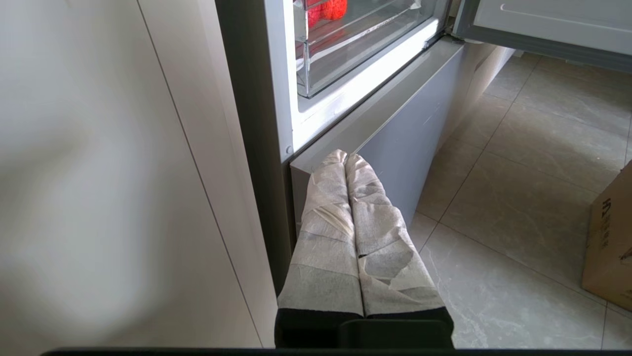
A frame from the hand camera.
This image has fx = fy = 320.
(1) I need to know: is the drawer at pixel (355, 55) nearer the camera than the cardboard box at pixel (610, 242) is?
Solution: Yes
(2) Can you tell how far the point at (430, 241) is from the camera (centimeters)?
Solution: 129.9 centimeters
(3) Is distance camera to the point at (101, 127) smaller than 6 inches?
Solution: No
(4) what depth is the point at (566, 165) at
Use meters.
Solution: 1.586 meters
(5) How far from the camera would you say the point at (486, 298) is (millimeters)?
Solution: 1136 millimeters
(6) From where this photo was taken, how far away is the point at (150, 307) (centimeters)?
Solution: 36.0 centimeters
